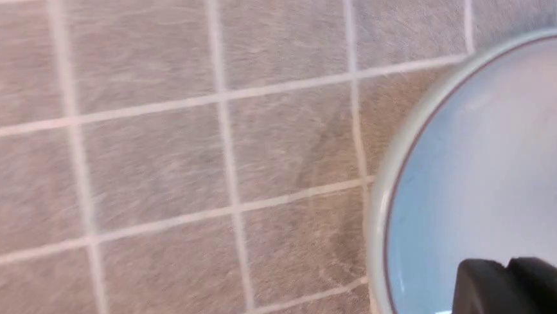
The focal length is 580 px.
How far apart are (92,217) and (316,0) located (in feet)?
0.348

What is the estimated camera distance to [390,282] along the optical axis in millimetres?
225

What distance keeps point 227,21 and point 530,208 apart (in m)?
0.143

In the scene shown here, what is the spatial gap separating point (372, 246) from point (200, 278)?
0.217 ft

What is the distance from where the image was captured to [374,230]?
0.219m

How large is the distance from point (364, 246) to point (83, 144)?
10.8 centimetres

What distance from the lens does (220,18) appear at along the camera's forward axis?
195 millimetres

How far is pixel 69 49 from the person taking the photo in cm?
18.3

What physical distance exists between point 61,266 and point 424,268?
134mm

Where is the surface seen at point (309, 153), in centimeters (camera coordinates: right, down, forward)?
(1.1, -0.1, 20.9)

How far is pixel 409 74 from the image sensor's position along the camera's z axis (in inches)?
8.52

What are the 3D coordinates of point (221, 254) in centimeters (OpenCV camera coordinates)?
(-2.0, 3.4, 20.5)

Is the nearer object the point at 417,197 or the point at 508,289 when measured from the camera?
the point at 508,289

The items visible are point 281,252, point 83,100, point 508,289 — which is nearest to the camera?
point 508,289

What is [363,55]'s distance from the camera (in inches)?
8.28

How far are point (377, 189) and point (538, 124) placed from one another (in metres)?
0.074

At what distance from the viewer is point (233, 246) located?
20.6 cm

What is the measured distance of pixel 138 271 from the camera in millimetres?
198

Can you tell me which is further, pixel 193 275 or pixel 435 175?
pixel 435 175

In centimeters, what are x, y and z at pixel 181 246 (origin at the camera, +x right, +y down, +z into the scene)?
(-3.4, 3.1, 20.1)

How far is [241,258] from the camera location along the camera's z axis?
207mm

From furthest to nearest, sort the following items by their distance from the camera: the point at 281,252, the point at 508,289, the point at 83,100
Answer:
the point at 281,252
the point at 83,100
the point at 508,289

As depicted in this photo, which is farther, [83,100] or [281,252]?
[281,252]
